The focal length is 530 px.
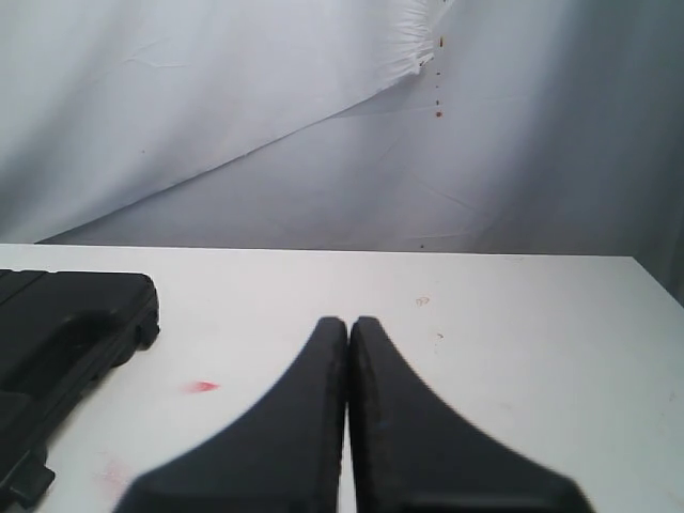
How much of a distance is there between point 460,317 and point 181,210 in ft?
2.177

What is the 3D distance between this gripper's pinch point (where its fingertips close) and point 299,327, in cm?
43.4

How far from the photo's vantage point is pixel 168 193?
1022 millimetres

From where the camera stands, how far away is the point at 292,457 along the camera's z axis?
0.203 ft

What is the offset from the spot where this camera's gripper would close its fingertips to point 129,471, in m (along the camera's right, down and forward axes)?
(-0.151, 0.134, 0.256)

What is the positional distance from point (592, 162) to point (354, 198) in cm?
43.2

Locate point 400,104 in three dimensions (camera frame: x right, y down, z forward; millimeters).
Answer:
(104, -229, 926)

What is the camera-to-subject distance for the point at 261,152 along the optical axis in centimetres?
97.4

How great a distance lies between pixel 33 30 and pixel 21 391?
709 millimetres

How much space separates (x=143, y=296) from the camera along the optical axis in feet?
1.687

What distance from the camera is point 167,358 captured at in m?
0.500

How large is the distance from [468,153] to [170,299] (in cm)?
59.6

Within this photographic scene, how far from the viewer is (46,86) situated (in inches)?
36.10

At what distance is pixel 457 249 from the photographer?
1043 mm

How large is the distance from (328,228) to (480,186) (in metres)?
0.300

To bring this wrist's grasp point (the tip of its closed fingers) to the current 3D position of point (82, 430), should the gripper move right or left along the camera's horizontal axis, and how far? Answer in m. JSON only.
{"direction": "left", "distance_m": 0.203}

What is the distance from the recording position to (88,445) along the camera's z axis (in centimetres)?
40.0

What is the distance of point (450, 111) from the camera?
927 millimetres

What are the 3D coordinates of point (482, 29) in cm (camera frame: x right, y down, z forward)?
(23.1, -33.6, 86.8)

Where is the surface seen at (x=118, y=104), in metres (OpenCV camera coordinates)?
(-0.390, -0.229, 0.930)

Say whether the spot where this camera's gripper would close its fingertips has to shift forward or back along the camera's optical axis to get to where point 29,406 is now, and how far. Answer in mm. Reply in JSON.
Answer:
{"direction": "forward", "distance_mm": 241}

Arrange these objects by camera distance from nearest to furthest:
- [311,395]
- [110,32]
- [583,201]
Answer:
[311,395], [110,32], [583,201]

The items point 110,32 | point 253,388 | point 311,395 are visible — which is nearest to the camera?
point 311,395

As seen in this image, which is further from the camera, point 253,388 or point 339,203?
point 339,203

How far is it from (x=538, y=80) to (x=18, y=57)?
2.873ft

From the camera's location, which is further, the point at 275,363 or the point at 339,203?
the point at 339,203

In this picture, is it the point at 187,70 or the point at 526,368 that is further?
the point at 187,70
